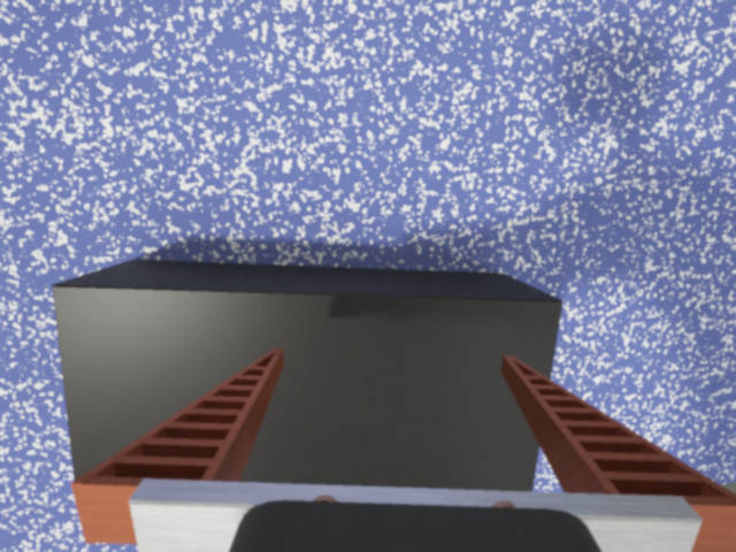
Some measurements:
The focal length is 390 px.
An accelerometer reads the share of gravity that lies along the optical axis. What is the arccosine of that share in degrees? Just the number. 13
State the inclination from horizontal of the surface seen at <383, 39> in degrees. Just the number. 0
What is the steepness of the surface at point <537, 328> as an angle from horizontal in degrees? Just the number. 0
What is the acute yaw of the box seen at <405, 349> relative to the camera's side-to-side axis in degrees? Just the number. 3
